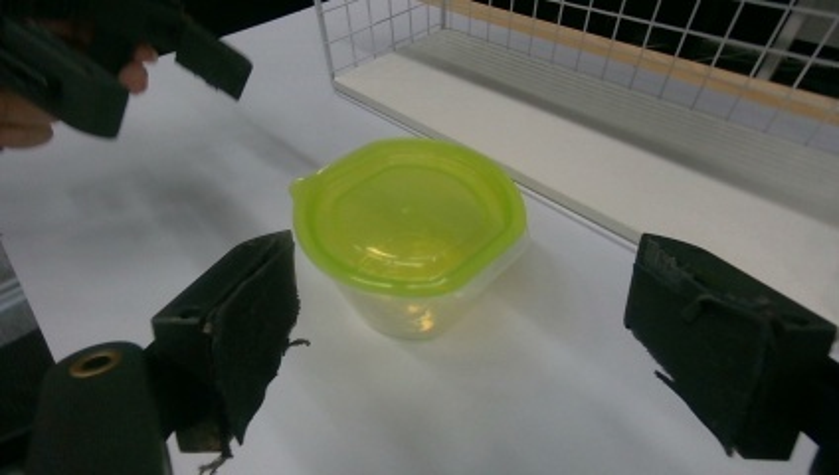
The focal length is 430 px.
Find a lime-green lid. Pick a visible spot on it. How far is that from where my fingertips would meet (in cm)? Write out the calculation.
Where the fingertips would meet: pixel (452, 262), depth: about 11.2 cm
Lime-green lid: pixel (408, 212), depth: about 20.6 cm
Ahead = object depth - fingertip depth = 20.6 - 11.2 = 9.4 cm
Right of the fingertips: about -1.4 cm
Down from the fingertips: about -1.8 cm
Straight-line distance = sqrt(ahead^2 + right^2 + down^2) = sqrt(9.4^2 + (-1.4)^2 + (-1.8)^2) = 9.7 cm
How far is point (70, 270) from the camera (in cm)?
26.2
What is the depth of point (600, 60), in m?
0.40
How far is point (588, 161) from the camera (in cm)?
29.7
